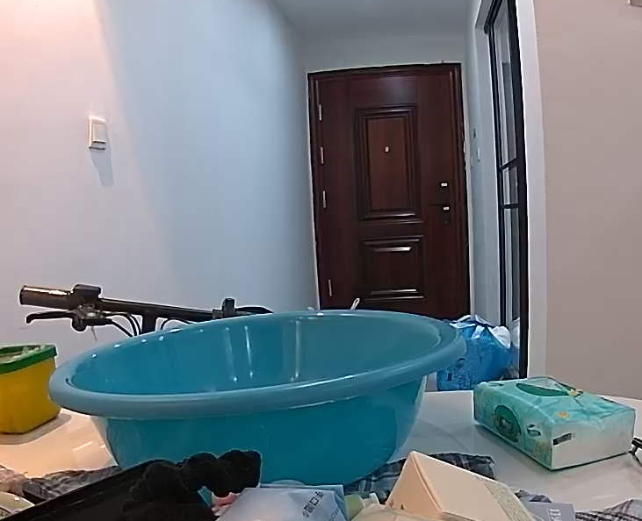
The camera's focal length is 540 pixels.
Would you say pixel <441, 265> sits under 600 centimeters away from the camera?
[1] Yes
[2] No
1
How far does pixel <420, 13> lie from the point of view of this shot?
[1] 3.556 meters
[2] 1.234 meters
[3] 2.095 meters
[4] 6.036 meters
1
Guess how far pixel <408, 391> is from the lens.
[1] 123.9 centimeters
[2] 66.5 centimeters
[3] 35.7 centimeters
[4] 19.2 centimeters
3
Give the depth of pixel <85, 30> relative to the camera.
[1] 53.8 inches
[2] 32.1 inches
1
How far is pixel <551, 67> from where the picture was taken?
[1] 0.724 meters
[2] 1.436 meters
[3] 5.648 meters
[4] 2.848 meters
2
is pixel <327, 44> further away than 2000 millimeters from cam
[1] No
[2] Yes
2
